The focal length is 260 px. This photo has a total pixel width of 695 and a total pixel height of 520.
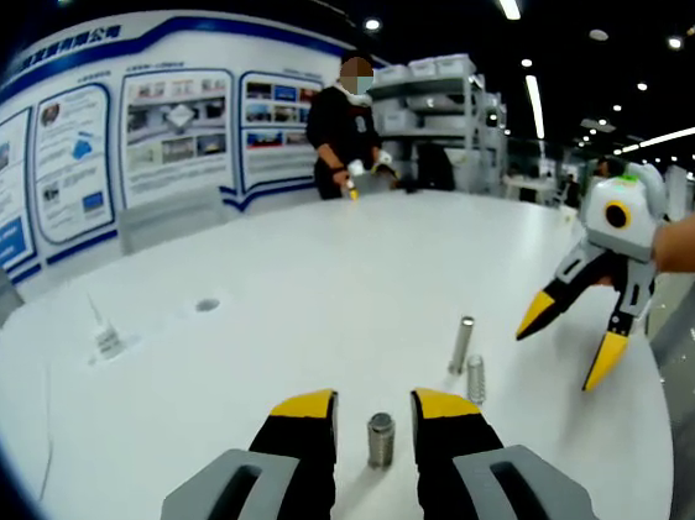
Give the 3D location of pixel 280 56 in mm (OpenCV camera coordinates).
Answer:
(-662, -1876, 1829)

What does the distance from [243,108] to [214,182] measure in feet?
2.164

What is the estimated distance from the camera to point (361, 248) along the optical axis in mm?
559

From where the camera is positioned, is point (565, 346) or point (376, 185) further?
point (376, 185)

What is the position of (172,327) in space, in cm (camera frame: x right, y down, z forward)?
(-24.3, 9.0, 29.5)

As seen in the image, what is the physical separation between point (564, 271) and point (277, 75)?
8.363 feet

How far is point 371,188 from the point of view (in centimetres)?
153.7

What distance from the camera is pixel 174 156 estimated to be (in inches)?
59.69

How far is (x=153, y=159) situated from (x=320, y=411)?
205.6 centimetres

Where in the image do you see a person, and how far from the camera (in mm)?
(341,127), 1318 mm

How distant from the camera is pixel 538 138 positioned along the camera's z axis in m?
3.971

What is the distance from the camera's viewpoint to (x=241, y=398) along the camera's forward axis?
7.79 inches

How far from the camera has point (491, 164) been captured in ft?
9.253

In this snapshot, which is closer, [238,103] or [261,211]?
[238,103]

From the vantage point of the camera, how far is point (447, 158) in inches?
80.16

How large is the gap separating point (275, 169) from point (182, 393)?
227.8cm

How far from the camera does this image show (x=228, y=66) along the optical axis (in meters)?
1.534

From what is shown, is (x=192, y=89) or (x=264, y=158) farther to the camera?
(x=264, y=158)
